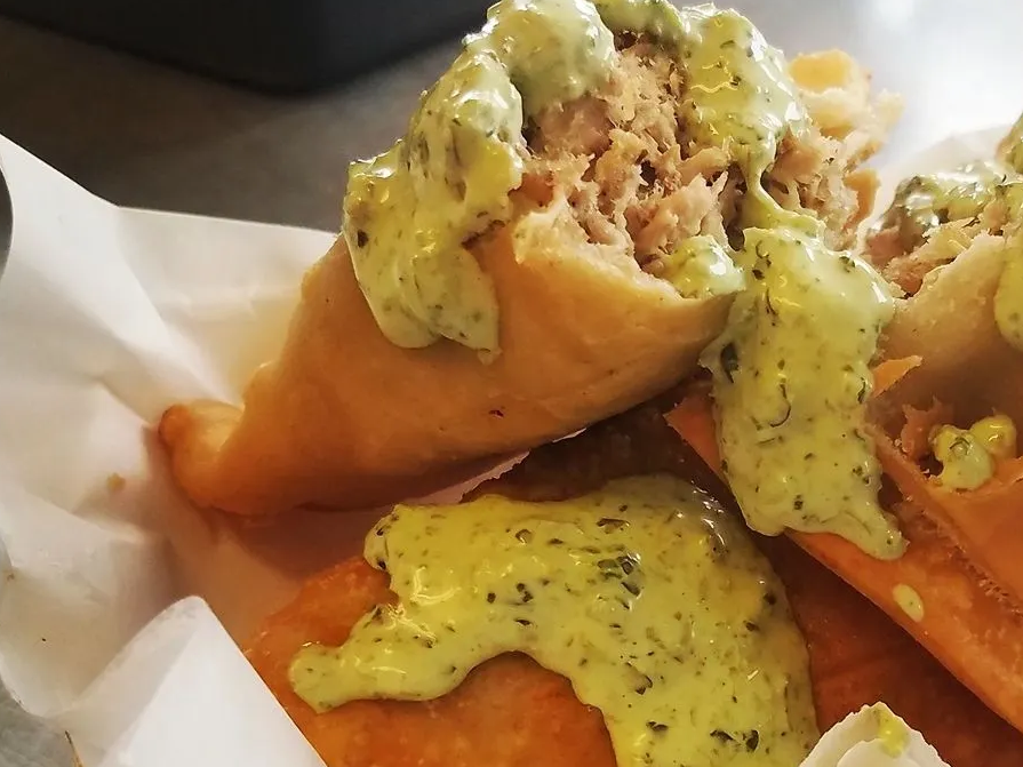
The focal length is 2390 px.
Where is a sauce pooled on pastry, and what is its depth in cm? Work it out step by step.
Location: (596, 630)
Edge pixels: (369, 560), (808, 689)
Size in pixels = sqrt((808 - 369)^2 + (689 - 560)^2) = 458 px
Physical size: about 5.6 cm
Distance = focal length * physical size / size in pixels = 2390 * 5.6 / 458 = 29.2 cm
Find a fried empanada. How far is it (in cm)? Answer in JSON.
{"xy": [558, 748], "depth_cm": 29.2}
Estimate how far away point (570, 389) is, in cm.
28.7
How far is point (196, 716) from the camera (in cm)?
25.7
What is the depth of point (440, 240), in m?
0.28
